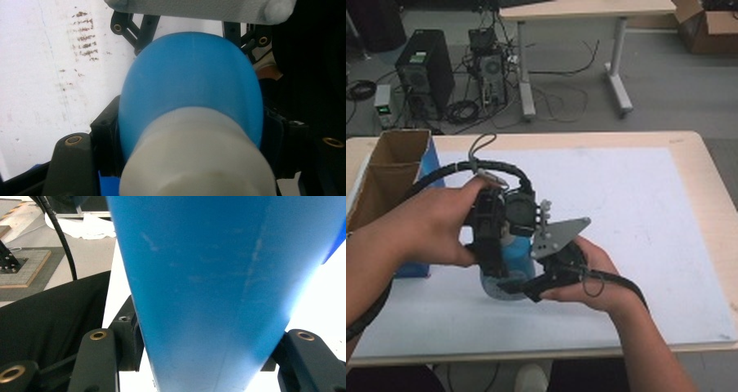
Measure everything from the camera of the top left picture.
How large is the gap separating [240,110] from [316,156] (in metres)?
0.030

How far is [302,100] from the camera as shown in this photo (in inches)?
15.00

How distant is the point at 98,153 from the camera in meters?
0.076

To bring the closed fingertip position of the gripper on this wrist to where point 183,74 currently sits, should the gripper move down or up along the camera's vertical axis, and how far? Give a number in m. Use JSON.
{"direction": "up", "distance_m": 0.017}

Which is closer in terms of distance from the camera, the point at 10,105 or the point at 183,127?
the point at 183,127

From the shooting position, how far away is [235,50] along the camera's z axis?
8.5 cm

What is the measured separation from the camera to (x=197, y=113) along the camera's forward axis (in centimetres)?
6.2

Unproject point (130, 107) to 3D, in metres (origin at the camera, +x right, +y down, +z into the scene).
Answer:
(-0.018, 0.004, 0.077)

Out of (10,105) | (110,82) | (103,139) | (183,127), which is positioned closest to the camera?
(183,127)

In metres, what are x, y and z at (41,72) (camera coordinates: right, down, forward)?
(-0.217, -0.043, 0.291)

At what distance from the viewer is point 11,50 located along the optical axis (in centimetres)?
28.5

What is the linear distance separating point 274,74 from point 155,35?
0.512 meters

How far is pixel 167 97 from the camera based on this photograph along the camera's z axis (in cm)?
7.2

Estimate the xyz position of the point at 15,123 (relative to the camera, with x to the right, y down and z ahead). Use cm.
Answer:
(-28.8, 4.5, 32.2)

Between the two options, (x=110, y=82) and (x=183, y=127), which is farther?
(x=110, y=82)

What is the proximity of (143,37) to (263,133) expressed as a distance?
0.083 meters

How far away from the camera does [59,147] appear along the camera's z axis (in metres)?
0.065

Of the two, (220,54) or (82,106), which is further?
(82,106)

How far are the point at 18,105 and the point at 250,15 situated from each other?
388 mm

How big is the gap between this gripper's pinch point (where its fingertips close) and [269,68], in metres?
0.628

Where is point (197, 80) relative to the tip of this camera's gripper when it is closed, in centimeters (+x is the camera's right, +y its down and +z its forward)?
(0.1, -1.5, -4.0)

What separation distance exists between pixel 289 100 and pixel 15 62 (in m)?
0.534

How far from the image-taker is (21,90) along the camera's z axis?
303 mm

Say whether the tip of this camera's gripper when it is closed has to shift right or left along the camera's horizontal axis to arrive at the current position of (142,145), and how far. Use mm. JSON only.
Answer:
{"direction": "left", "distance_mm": 19}

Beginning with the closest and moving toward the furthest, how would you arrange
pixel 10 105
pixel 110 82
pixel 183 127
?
1. pixel 183 127
2. pixel 110 82
3. pixel 10 105

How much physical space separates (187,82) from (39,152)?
38.7cm

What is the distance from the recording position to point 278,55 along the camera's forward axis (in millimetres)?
502
